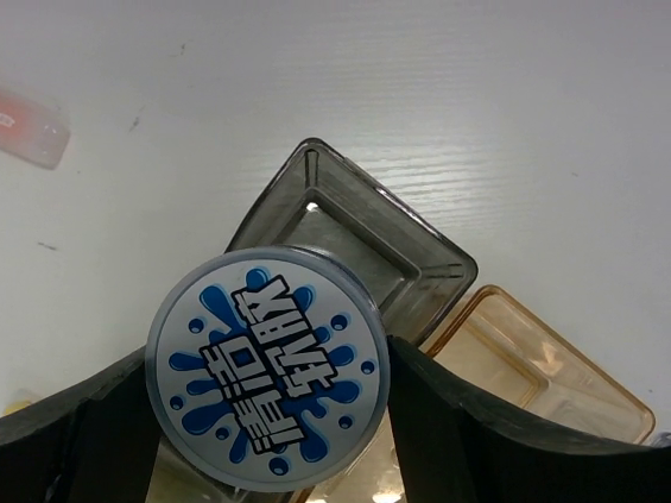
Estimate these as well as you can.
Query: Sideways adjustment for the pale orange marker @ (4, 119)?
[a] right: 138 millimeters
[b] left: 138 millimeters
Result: b
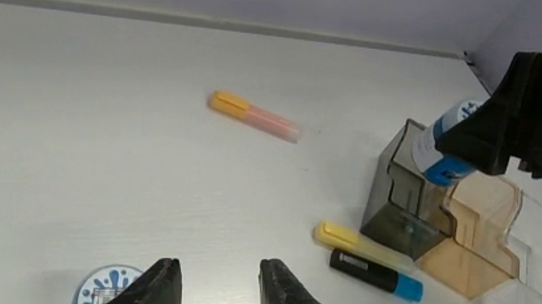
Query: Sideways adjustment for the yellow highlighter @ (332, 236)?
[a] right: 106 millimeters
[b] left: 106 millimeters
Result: a
